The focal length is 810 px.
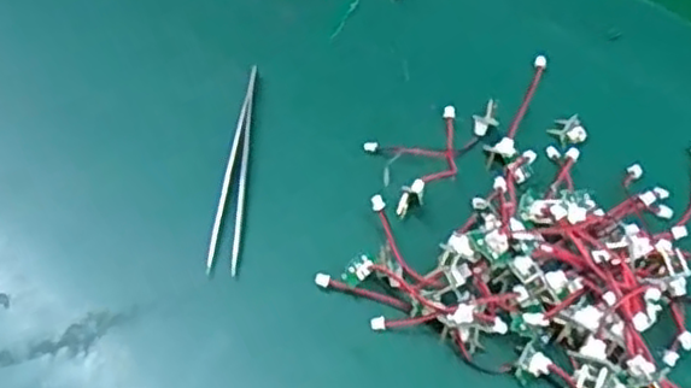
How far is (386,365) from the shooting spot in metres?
0.29

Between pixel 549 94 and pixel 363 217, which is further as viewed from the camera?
pixel 549 94

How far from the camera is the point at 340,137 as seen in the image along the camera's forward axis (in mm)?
347

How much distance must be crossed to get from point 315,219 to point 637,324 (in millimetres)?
122

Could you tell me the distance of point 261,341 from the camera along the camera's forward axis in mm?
297

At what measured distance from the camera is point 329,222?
1.056ft

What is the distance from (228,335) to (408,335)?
65 millimetres

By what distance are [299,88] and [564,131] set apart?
0.12 metres

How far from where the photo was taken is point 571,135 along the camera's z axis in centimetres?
35.1

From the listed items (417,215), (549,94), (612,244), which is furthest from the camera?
(549,94)

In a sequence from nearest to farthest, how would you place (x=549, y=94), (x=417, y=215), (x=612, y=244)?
(x=612, y=244)
(x=417, y=215)
(x=549, y=94)

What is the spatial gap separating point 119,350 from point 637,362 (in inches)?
7.05

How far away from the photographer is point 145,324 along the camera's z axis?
30.1 centimetres

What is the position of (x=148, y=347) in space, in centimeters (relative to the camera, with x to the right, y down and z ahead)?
(-7.2, 5.6, 29.5)

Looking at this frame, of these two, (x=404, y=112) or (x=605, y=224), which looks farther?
(x=404, y=112)

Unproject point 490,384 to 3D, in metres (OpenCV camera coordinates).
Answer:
(0.050, 0.066, 0.288)

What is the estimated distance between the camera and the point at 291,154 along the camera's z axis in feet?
1.12

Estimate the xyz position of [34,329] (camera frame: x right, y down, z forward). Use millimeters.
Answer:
(-117, 51, 300)

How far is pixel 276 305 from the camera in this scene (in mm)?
304

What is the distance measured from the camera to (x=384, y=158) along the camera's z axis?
34.5 centimetres

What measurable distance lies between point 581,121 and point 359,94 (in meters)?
0.10

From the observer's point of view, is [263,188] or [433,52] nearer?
[263,188]

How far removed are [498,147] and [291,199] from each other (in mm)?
90
